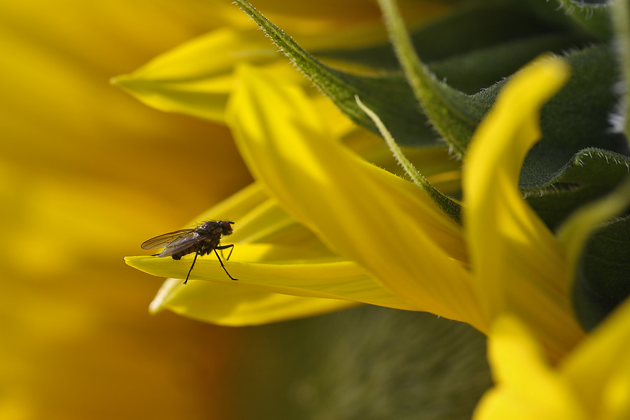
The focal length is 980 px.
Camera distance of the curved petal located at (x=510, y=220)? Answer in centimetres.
Its depth is about 7.9 centimetres.
